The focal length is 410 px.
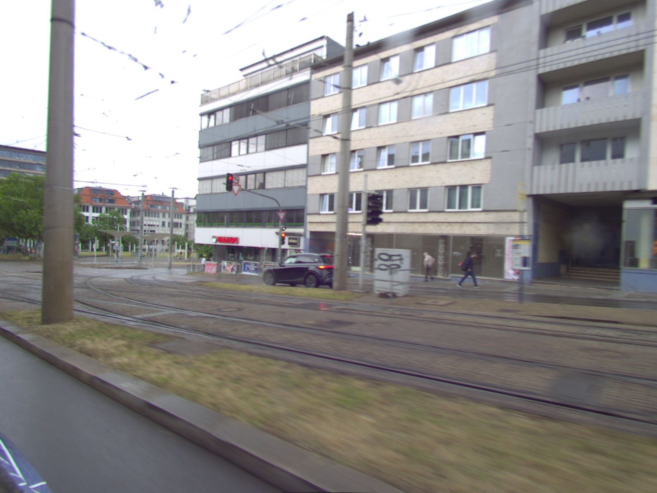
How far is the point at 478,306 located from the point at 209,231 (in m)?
31.7

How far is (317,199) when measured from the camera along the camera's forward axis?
29.6m

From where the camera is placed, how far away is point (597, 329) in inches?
302

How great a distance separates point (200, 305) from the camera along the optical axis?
12.0 m

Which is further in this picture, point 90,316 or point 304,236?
point 304,236

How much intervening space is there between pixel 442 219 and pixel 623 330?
52.3 ft

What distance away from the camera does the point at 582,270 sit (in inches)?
935

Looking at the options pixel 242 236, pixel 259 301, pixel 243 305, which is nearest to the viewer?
pixel 243 305

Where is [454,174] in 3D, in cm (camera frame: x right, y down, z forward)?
(705, -388, 2283)

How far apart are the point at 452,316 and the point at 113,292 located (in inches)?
546

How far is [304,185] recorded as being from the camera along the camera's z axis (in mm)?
30914

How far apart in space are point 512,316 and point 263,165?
27.5 metres

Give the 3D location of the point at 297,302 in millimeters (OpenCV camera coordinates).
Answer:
(-952, 1665, 12492)

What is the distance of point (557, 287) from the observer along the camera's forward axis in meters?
19.2

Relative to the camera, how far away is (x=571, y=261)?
23.5 meters

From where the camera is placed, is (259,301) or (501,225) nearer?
(259,301)

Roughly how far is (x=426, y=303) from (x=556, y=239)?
14.8 meters

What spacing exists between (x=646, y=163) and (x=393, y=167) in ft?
41.5

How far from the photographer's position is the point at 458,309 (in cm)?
1083

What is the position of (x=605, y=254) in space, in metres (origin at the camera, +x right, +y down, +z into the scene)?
(16.55, 0.48, 24.46)

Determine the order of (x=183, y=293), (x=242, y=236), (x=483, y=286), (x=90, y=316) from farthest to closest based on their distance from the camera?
(x=242, y=236) → (x=483, y=286) → (x=183, y=293) → (x=90, y=316)

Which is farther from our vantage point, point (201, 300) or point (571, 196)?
point (571, 196)

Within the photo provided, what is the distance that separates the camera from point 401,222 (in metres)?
25.4
